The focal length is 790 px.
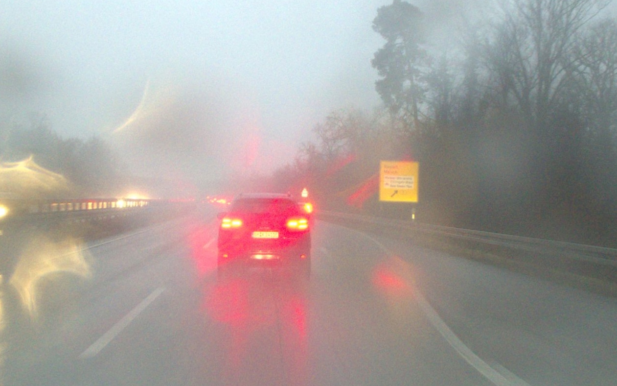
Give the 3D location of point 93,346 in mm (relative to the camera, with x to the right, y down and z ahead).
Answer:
(-2240, 1517, 8171)

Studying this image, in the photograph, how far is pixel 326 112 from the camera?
45373 millimetres

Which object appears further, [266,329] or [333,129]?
[333,129]

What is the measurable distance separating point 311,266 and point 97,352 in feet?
21.7

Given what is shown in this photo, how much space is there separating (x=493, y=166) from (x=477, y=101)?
3583 millimetres

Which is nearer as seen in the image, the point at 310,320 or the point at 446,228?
the point at 310,320

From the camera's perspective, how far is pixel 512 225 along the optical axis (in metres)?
39.0

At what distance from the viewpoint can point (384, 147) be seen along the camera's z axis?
45.4m

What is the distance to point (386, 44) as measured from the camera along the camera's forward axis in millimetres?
44763

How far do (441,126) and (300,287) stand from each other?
32.3 meters

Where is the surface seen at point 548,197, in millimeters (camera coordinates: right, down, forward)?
(9300, 169, 30754)

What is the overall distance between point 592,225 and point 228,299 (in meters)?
19.7

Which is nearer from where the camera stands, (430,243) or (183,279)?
(183,279)

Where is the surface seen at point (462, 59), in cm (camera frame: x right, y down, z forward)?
(859, -714, 4442)

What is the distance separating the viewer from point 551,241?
31085 millimetres

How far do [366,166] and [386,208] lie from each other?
8.52ft

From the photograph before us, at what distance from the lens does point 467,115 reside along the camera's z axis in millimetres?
44733

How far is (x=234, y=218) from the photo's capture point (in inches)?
553

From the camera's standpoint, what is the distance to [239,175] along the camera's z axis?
13.9 m

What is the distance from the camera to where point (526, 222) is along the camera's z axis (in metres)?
31.4

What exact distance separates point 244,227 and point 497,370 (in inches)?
292
